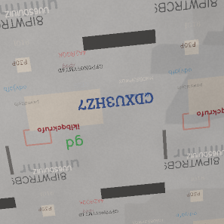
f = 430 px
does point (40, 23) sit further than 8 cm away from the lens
Yes
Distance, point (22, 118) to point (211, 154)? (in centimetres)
Around 8.8 cm, point to point.
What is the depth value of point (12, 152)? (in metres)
It's 0.198 m away.
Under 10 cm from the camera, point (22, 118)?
No
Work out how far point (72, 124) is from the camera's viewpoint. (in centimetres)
The camera is 19.4 cm from point (72, 124).
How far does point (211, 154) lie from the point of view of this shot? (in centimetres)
Looks like 20.1 cm.
